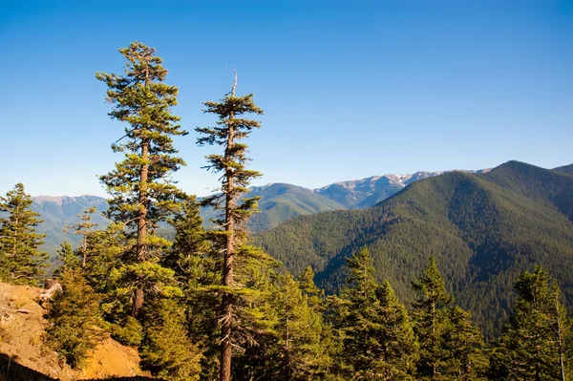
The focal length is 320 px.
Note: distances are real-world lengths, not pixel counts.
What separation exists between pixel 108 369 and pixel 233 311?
726 centimetres

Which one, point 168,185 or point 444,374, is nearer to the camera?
point 168,185

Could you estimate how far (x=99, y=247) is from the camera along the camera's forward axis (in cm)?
3675

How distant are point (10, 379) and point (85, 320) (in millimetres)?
9460

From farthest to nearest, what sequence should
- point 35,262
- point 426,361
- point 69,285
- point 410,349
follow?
point 35,262, point 426,361, point 410,349, point 69,285

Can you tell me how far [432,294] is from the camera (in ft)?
103

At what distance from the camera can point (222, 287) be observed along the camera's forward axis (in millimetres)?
14141

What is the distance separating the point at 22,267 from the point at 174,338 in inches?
1164

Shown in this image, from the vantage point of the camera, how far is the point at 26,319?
15102 mm

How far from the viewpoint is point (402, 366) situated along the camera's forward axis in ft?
78.5

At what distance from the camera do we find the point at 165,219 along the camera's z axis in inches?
814

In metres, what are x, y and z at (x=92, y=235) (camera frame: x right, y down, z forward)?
(-20.60, 4.76, 33.75)

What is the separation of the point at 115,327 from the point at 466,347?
29366 millimetres

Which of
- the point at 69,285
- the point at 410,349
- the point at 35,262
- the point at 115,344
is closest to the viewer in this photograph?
the point at 69,285

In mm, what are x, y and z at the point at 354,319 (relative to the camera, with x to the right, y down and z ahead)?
(5608, 10589, 26156)

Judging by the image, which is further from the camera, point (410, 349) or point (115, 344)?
point (410, 349)

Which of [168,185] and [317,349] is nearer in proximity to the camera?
[168,185]

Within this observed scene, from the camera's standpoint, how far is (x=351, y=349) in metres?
25.5

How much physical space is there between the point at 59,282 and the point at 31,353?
360 centimetres

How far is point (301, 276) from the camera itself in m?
47.2

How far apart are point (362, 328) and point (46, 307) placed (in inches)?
808

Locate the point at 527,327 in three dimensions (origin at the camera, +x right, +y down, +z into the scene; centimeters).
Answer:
(2081, 1179, 2748)

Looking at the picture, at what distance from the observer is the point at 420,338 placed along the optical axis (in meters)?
32.3
